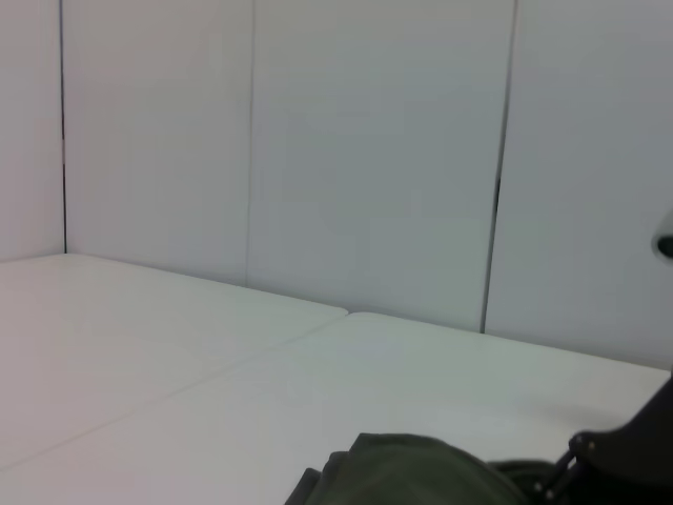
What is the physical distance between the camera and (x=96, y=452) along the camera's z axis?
46.7 centimetres

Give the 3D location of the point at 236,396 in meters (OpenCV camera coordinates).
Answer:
(-0.085, 0.127, 0.583)

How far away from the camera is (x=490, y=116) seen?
2.566 ft

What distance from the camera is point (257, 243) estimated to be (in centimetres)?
97.0

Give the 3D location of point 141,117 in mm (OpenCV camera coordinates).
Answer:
(-299, -222, 1026)

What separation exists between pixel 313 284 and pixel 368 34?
353mm

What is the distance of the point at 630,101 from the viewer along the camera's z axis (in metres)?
0.712

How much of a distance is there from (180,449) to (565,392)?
0.385 meters

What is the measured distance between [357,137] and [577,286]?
340 mm

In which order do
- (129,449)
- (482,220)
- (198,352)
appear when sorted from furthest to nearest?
(482,220), (198,352), (129,449)

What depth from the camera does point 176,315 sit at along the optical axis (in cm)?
81.8

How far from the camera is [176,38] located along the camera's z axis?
3.193 ft

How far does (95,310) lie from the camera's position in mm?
813

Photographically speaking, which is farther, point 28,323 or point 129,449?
point 28,323

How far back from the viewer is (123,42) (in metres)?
1.018

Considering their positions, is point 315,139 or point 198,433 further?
point 315,139

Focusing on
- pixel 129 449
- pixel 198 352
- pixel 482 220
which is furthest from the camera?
pixel 482 220

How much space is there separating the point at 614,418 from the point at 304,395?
284 mm

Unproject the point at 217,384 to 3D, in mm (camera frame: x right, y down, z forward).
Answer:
(-106, 121, 605)

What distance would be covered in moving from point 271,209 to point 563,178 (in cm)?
40.8

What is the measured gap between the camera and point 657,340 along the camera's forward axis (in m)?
0.743

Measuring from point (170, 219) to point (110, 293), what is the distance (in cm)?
18.0

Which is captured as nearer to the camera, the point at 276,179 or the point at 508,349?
the point at 508,349
